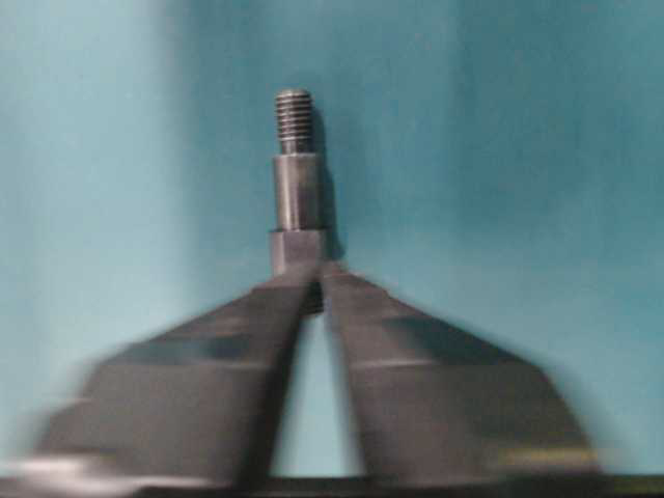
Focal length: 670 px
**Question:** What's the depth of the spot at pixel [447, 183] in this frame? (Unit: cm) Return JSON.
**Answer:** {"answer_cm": 20}

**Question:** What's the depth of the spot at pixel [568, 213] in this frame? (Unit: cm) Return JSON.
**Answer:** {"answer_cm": 20}

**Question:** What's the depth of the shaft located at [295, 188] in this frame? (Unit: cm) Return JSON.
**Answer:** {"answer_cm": 19}

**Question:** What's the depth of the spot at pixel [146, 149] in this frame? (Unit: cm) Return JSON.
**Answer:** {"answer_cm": 20}

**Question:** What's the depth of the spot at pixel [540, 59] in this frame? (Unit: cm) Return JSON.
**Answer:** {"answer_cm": 19}

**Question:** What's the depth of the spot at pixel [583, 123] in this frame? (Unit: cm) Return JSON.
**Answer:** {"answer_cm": 20}

